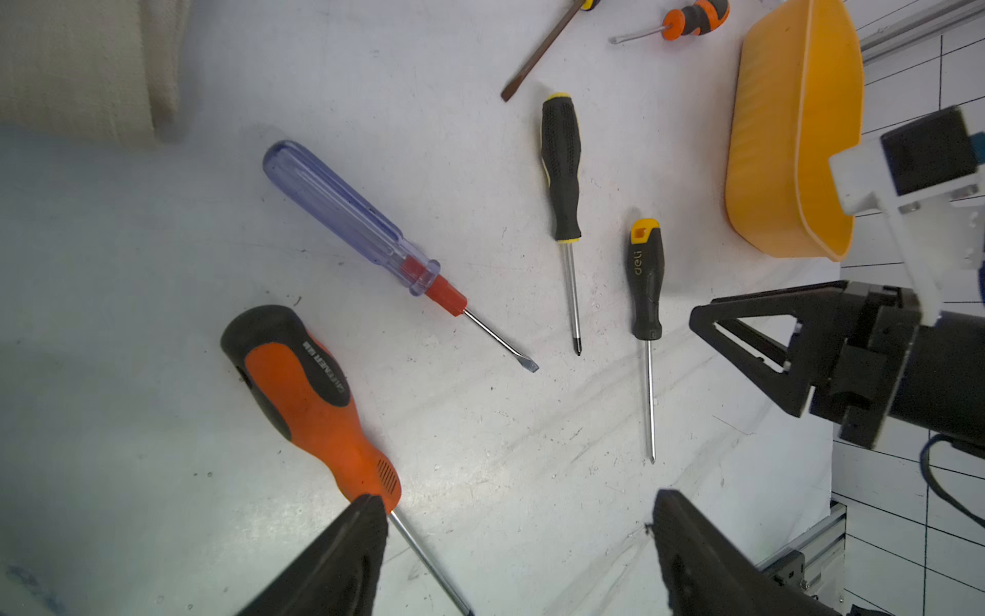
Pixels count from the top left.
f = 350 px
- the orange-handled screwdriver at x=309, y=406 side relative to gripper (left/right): Left.
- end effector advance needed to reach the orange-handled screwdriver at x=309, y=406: 4.0 centimetres.
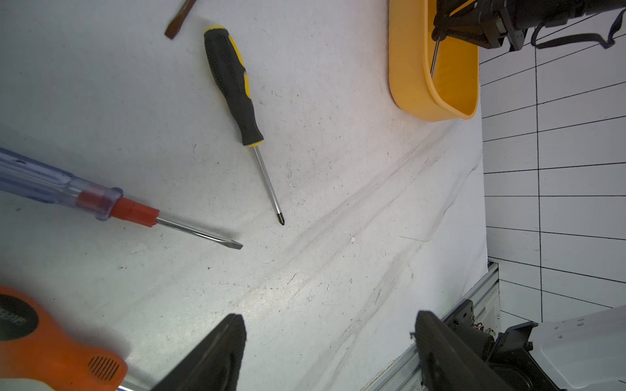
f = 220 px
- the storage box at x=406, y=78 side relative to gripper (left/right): Right.
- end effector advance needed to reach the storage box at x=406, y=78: 25.6 centimetres.
